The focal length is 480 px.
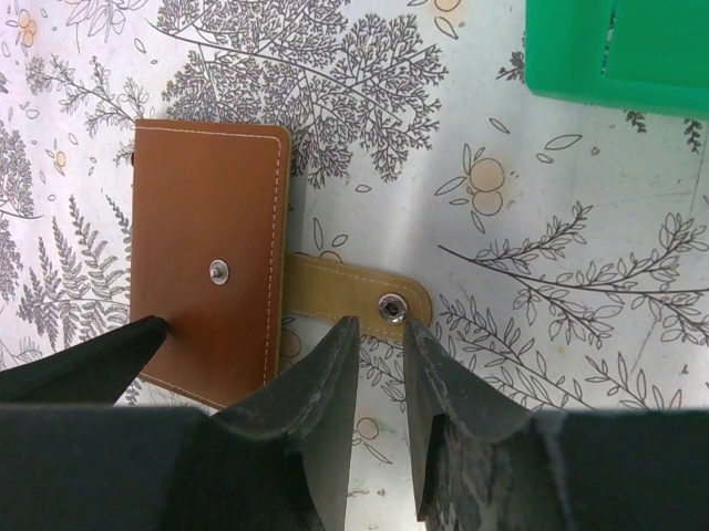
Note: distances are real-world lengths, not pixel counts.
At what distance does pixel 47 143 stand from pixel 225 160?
0.454 ft

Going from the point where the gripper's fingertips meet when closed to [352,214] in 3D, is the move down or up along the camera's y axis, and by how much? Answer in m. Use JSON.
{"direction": "up", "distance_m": 0.037}

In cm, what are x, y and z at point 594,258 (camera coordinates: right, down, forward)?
(6.4, -0.2, 12.3)

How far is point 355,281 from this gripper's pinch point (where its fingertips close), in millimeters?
20

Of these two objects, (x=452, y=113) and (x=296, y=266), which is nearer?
(x=452, y=113)

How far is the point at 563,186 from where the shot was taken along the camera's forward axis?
12.6 centimetres

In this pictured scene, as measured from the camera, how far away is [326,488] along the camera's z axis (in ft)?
0.26

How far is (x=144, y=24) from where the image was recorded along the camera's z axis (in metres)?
0.20

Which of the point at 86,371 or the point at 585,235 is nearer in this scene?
the point at 585,235

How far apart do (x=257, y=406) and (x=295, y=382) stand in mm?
13

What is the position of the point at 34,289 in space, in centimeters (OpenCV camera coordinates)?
(-17.3, 1.3, 26.8)

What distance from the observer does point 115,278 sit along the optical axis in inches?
9.06

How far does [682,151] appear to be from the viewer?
11.1 centimetres

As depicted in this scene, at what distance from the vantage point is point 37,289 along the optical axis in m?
0.27

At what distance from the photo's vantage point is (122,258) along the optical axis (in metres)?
0.23

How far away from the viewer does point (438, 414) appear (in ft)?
0.25

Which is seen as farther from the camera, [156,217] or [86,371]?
[156,217]

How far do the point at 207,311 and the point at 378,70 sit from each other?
10.4 cm

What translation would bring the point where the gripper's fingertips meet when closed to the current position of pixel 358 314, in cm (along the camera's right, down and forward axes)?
(-0.7, -0.3, 1.2)

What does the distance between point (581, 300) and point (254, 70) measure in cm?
13.5

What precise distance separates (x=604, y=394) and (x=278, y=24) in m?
0.16

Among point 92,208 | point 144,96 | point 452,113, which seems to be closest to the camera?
point 452,113

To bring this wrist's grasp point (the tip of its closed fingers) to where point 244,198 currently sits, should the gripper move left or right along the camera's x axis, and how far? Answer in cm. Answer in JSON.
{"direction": "left", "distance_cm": 4.5}

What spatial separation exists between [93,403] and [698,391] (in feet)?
0.60

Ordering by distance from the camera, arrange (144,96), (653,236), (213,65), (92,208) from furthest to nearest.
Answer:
1. (92,208)
2. (144,96)
3. (213,65)
4. (653,236)

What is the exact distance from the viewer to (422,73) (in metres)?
0.14

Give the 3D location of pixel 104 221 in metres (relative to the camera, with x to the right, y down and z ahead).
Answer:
(-0.116, -0.020, 0.230)
